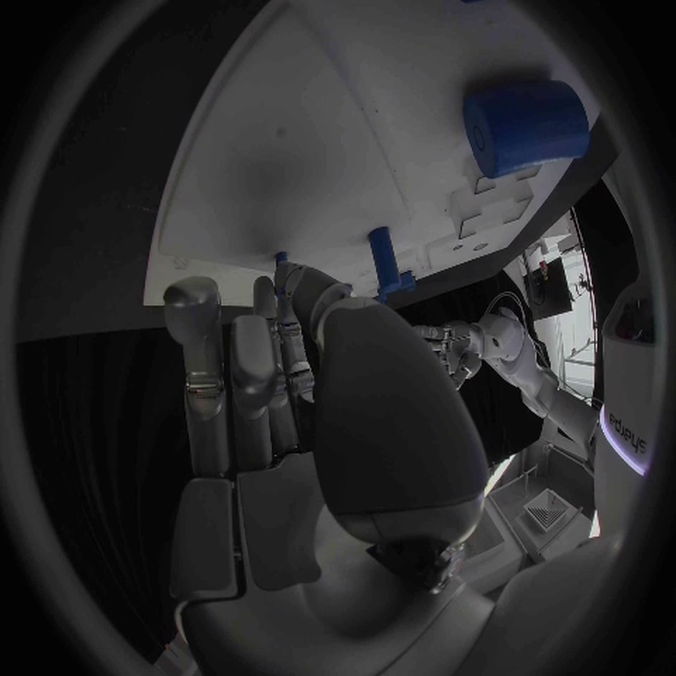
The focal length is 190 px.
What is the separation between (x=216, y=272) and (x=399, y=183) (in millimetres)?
141

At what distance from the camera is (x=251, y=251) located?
0.345ft

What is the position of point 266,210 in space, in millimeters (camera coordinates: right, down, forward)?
(-31, -48, 79)

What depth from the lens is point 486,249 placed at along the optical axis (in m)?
0.238

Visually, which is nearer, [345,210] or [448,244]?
[345,210]

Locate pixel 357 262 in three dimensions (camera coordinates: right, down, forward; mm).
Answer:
(23, -59, 181)

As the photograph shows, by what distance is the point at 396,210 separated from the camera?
0.109m

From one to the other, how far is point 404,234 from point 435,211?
0.107 feet

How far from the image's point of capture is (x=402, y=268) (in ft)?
0.808

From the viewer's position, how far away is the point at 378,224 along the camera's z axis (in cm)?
12.2

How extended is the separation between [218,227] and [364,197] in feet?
0.246

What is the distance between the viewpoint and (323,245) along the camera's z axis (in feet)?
0.426

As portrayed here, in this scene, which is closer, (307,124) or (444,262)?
(307,124)

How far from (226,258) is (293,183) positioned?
0.059 m

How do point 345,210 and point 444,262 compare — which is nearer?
point 345,210

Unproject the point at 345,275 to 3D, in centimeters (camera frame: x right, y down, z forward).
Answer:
(1.5, -5.8, 21.7)

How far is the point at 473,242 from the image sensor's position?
0.640 feet

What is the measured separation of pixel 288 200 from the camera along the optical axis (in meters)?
0.078

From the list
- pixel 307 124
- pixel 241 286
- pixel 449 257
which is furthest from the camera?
pixel 449 257

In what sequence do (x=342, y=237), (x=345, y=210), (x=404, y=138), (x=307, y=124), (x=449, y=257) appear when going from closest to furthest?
(x=307, y=124)
(x=404, y=138)
(x=345, y=210)
(x=342, y=237)
(x=449, y=257)

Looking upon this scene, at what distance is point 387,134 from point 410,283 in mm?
214

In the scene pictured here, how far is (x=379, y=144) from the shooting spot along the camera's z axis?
61 millimetres

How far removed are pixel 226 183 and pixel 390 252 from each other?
0.349 feet
